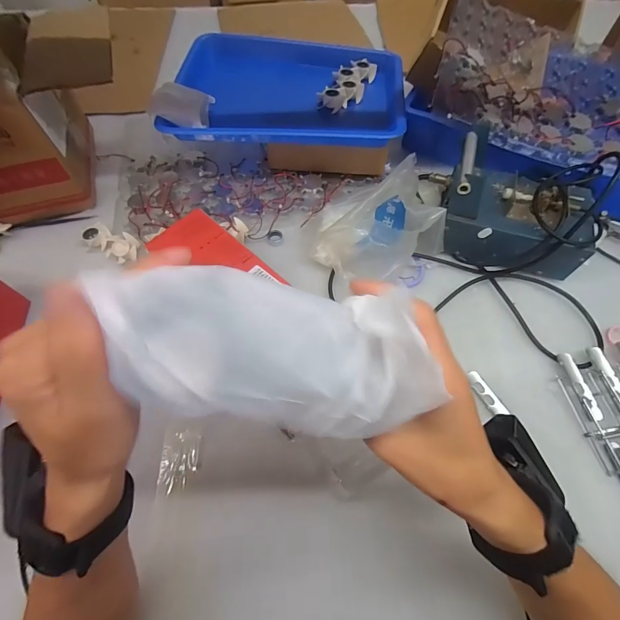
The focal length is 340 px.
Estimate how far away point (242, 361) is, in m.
0.135
